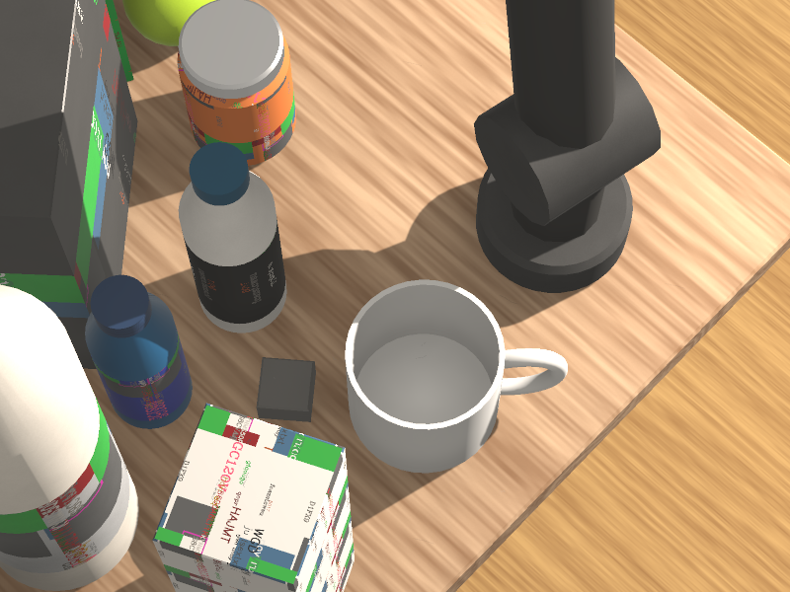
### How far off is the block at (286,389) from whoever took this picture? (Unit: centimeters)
110.2

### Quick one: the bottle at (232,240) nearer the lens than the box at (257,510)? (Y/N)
N

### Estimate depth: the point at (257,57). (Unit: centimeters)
109.3

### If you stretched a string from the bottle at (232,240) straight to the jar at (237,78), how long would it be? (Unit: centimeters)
11.3

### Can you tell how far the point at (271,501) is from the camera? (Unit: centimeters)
88.5

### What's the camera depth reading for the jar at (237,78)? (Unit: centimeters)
108.8

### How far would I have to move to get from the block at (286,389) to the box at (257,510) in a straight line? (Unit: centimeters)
22.3

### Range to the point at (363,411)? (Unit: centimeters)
105.3

